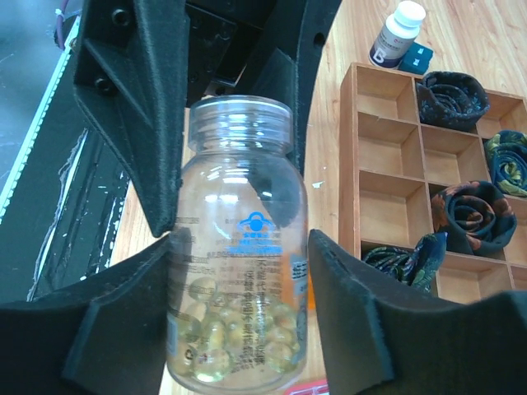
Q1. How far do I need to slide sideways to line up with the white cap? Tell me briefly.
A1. 21.2 centimetres right to line up with the white cap.

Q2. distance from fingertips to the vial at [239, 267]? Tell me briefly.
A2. Around 5.4 centimetres, I'd say.

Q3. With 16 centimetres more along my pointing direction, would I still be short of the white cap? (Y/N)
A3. Y

